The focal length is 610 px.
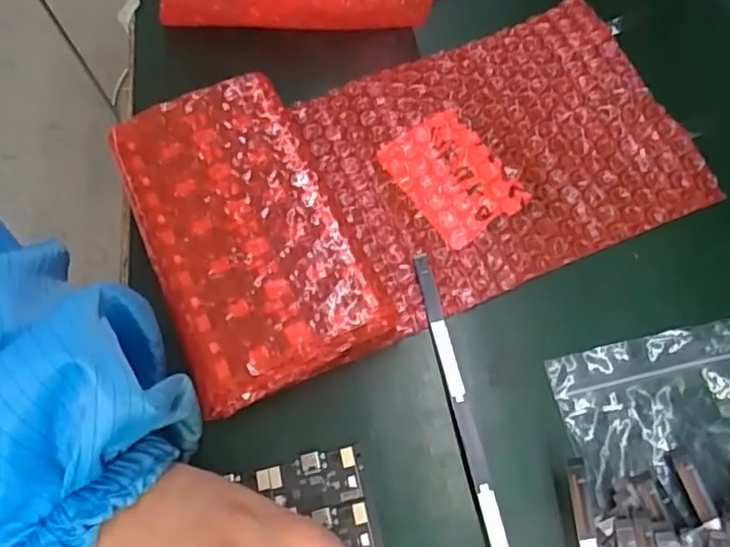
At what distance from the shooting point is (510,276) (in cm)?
28.5

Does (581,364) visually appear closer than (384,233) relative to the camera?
Yes

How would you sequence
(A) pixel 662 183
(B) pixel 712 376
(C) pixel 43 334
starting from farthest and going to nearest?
(A) pixel 662 183, (B) pixel 712 376, (C) pixel 43 334

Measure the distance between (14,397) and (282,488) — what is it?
0.110 metres

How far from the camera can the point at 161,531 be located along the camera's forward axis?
0.693ft

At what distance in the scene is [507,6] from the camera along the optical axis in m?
0.400

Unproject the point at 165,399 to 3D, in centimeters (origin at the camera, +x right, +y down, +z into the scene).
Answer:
(-7.7, 4.9, 24.0)

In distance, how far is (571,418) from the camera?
0.840 ft

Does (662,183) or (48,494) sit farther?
(662,183)

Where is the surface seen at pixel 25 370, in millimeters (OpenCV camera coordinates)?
(-103, 30, 192)

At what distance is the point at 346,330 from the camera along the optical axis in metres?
0.252

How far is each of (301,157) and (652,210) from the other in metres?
0.172

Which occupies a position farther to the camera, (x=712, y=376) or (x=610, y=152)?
(x=610, y=152)

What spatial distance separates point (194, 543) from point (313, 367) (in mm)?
82

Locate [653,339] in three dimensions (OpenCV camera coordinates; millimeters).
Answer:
(128, 29, 265)

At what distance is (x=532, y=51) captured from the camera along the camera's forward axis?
33.6 centimetres

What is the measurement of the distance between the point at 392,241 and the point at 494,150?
72 millimetres

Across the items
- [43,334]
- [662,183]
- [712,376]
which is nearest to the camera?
[43,334]

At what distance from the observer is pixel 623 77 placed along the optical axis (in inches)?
12.52

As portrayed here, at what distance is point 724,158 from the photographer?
11.71 inches

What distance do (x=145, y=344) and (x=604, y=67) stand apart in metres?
0.267

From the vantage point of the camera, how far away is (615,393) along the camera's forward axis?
0.259 m

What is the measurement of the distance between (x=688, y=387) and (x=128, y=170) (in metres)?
0.271
